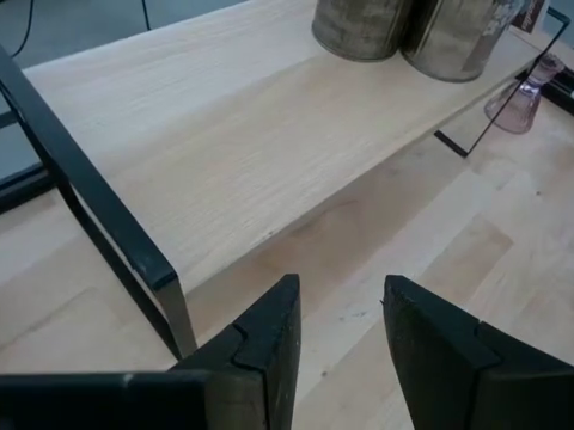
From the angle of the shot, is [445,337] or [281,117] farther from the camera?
[281,117]

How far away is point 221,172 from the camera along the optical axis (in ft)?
0.769

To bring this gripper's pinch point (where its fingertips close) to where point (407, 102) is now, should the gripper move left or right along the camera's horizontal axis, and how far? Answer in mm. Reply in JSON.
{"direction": "right", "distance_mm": 77}

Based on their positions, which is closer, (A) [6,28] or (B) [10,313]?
(B) [10,313]

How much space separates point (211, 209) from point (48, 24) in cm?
214.1

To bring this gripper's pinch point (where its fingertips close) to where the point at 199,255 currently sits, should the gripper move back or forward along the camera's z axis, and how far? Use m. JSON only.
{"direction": "forward", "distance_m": 0.095}

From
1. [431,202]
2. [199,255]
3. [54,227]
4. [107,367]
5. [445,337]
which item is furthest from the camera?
[431,202]

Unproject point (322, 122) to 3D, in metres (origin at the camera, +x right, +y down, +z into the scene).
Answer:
(0.025, -0.064, 0.268)

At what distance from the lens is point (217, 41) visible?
30.4 centimetres

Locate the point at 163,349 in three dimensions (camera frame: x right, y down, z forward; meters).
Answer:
(-0.099, 0.108, 0.314)

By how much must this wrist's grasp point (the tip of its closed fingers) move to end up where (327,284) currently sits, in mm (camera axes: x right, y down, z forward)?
(23, 45, 252)

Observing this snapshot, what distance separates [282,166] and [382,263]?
0.609ft

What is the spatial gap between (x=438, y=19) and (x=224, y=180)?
20.2 cm

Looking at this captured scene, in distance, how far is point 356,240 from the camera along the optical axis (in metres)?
0.391

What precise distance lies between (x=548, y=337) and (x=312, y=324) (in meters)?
0.229

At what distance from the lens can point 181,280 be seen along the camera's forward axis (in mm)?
195

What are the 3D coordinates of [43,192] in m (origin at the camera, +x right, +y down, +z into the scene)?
(-0.234, -0.021, 0.380)

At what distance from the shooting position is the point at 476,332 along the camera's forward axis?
0.223 ft

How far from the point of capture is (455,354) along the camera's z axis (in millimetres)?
64

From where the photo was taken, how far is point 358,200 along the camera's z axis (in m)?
0.420

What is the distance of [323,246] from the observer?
38.4 centimetres

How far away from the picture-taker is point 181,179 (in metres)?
0.228

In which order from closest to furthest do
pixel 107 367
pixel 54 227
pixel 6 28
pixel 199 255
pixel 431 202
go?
pixel 199 255 → pixel 107 367 → pixel 54 227 → pixel 431 202 → pixel 6 28

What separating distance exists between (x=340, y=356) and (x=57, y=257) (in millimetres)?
262

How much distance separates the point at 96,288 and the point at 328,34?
28.6 centimetres

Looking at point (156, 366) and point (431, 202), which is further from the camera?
point (431, 202)

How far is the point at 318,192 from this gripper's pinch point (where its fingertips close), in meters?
0.131
